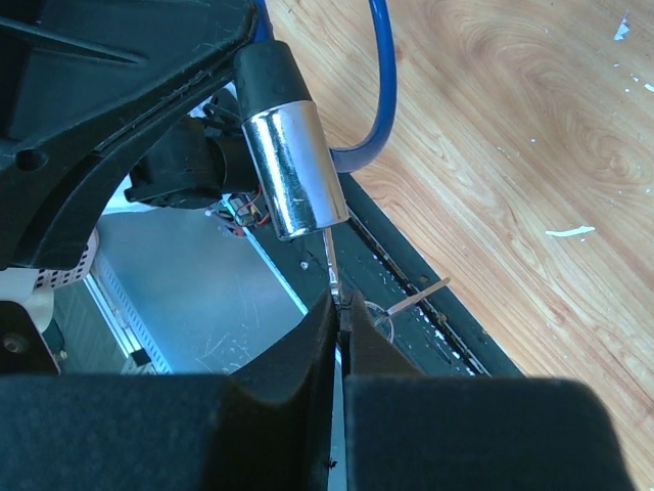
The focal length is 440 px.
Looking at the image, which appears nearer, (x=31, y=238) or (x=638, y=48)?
(x=31, y=238)

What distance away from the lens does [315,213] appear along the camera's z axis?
13.5 centimetres

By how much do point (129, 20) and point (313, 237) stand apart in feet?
1.143

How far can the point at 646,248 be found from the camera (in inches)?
11.15

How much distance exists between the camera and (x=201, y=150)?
1.362 feet

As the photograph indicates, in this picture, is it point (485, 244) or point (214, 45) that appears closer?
point (214, 45)

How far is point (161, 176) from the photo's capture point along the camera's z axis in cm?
39.9

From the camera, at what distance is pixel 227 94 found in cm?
52.6

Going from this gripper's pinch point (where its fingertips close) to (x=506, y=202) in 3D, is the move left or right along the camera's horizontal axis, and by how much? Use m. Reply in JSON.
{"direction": "right", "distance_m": 0.138}

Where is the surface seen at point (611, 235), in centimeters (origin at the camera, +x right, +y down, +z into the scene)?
(20.2, -0.7, 29.6)

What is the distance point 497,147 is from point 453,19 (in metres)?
0.108

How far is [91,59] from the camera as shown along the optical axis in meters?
0.145

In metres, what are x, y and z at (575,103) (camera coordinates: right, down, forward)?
(0.176, -0.100, 0.295)

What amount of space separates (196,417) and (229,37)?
12.8 centimetres

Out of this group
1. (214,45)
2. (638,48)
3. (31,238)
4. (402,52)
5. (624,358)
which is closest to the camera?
(214,45)

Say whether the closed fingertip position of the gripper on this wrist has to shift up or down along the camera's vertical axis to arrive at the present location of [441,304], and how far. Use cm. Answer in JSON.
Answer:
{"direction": "down", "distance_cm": 3.8}

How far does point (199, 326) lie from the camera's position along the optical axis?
0.671 m

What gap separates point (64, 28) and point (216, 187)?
0.281 m

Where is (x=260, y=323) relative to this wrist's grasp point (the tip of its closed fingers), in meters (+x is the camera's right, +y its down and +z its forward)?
(-0.090, 0.081, 0.423)

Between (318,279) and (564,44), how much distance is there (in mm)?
316

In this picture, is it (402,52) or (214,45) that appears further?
(402,52)

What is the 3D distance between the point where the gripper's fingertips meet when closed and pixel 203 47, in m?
0.091

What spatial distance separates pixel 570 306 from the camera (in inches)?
12.69

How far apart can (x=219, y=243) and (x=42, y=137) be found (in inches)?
18.33

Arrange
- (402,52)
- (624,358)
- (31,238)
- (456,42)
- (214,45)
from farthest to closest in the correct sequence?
(402,52) → (456,42) → (624,358) → (31,238) → (214,45)

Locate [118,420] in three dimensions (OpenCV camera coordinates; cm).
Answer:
(-1.5, 1.3, 3.3)

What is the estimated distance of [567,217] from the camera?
313 mm
